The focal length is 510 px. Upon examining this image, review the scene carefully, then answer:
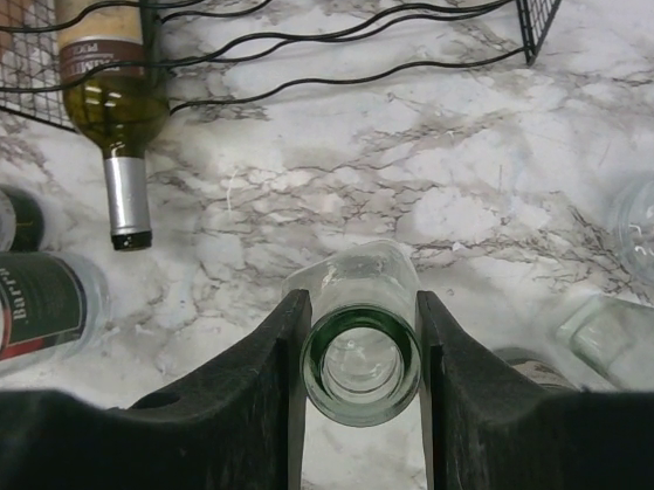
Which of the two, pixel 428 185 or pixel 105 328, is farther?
pixel 105 328

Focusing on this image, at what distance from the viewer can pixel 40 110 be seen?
47.6 centimetres

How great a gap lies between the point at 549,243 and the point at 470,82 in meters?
0.144

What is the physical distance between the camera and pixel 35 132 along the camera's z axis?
18.80 inches

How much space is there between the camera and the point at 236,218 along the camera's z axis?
17.22 inches

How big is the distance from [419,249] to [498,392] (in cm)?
33.7

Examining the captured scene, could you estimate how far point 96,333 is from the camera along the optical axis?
0.451 m

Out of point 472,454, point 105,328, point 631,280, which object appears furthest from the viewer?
point 105,328

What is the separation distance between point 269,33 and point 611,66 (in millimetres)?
279

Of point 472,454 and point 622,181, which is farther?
point 622,181

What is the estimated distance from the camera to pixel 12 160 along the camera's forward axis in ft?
1.580

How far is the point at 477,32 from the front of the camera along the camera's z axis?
396 mm

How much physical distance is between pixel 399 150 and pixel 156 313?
0.248 meters

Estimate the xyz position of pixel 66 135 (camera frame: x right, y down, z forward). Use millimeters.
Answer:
(-227, -97, 472)

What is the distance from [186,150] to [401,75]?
0.633 feet

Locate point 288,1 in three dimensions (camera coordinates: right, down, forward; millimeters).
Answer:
(-32, -205, 429)

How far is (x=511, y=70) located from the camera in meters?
0.390

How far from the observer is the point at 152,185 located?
45.4 cm

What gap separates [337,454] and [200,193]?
0.803 ft

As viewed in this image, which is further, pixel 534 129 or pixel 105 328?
pixel 105 328

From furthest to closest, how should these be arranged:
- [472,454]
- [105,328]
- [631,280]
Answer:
[105,328], [631,280], [472,454]

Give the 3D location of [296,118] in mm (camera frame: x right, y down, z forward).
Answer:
(-24, -105, 427)

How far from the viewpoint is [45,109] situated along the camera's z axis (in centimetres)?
47.6
